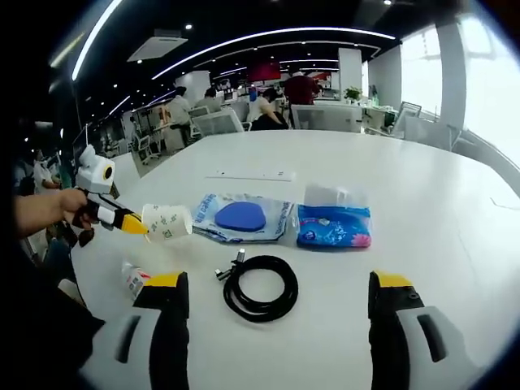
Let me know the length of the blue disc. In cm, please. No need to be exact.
11
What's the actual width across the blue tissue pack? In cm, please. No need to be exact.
7
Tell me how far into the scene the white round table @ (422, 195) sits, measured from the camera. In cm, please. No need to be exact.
37
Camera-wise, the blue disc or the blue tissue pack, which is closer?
blue tissue pack
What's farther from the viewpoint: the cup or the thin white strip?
thin white strip
